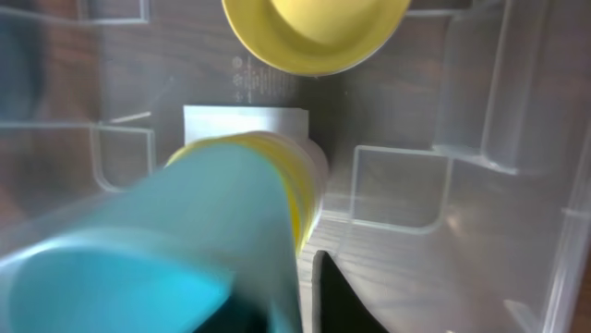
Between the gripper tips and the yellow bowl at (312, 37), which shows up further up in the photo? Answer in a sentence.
In the photo, the yellow bowl at (312, 37) appears further up.
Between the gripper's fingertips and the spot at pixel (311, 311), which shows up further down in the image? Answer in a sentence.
In the image, the spot at pixel (311, 311) appears further down.
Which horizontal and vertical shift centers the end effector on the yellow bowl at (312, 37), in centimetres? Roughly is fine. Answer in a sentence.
The in-plane displacement between the gripper axis and the yellow bowl at (312, 37) amounts to 1 centimetre to the right and 7 centimetres up.
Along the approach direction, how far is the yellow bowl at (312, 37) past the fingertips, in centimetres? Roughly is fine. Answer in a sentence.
The approach-axis offset between the TCP and the yellow bowl at (312, 37) is 15 centimetres.
